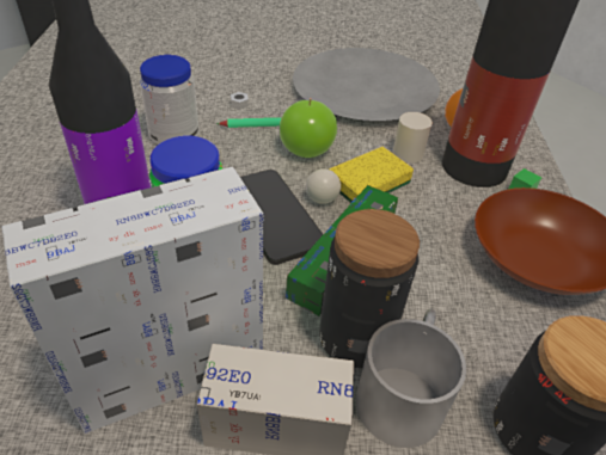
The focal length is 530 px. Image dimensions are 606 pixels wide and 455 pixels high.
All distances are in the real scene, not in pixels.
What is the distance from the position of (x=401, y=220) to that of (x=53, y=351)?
0.282 meters

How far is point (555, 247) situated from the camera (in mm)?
634

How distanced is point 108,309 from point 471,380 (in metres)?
0.336

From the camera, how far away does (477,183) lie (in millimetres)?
710

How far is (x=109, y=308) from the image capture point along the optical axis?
14.11 inches

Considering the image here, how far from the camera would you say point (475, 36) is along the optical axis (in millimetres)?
1052

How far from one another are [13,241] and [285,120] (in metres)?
0.434

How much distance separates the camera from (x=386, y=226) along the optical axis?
439mm

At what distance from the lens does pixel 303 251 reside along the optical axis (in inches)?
23.65

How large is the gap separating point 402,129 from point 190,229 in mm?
442

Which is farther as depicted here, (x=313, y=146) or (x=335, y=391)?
(x=313, y=146)

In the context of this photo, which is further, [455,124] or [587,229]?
[455,124]

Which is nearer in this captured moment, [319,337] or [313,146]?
[319,337]

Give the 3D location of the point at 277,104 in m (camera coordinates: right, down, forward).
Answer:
(-0.040, -0.193, 0.840)

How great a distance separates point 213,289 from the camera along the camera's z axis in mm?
396

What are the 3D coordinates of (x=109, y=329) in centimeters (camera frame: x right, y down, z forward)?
(-13.7, 7.2, 37.1)

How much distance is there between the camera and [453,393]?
0.408 metres

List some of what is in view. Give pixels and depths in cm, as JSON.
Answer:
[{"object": "plate", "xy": [366, 84], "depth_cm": 89.1}, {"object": "box", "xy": [140, 290], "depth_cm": 36.1}, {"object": "bottle", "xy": [91, 90], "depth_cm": 47.5}, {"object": "jar", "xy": [169, 97], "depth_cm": 68.4}]
